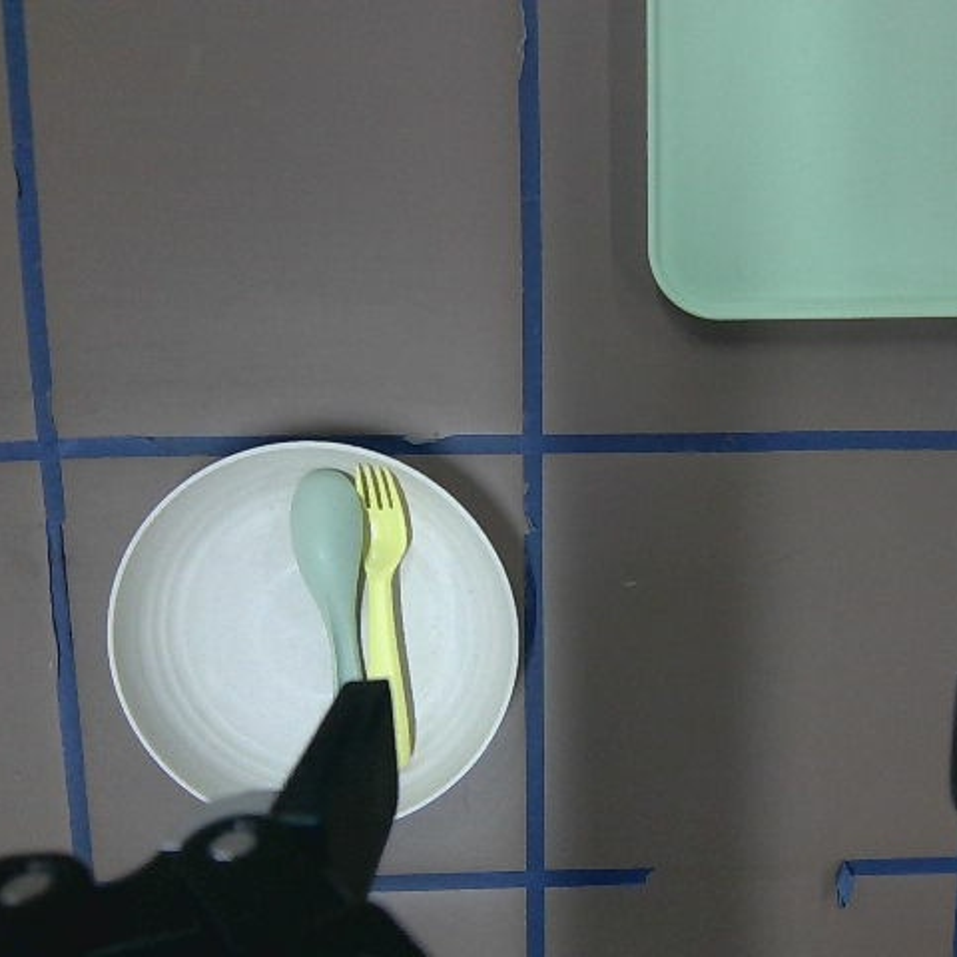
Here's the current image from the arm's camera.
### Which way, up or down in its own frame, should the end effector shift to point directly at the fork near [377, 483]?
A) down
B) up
A

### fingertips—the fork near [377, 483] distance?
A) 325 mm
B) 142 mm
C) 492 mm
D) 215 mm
A

